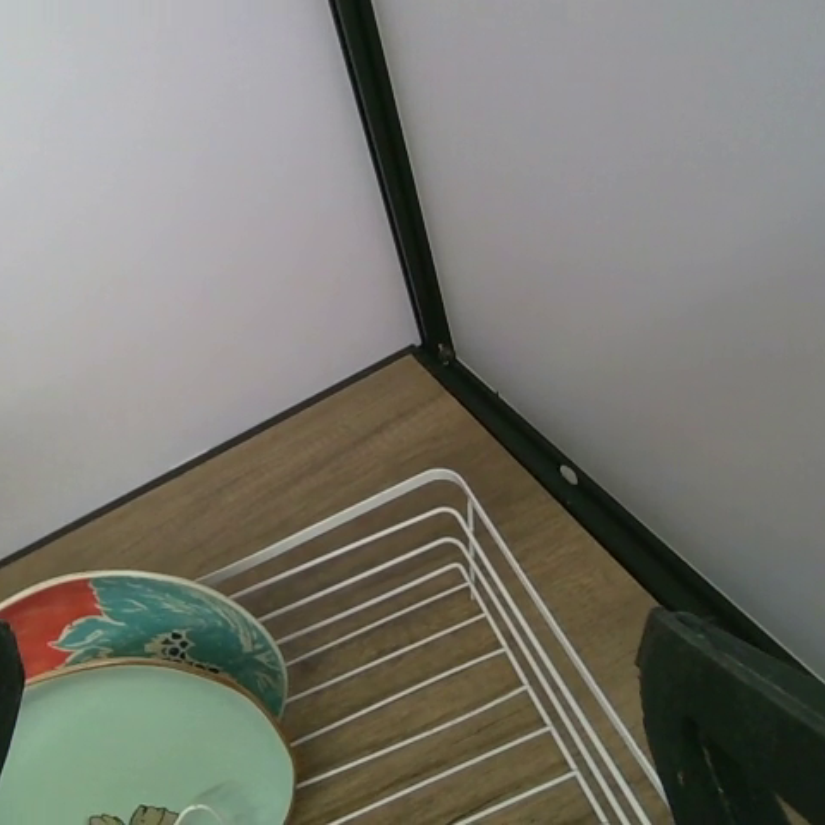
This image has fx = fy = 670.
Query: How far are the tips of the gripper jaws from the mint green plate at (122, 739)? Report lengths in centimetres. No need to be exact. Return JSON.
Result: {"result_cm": 35}
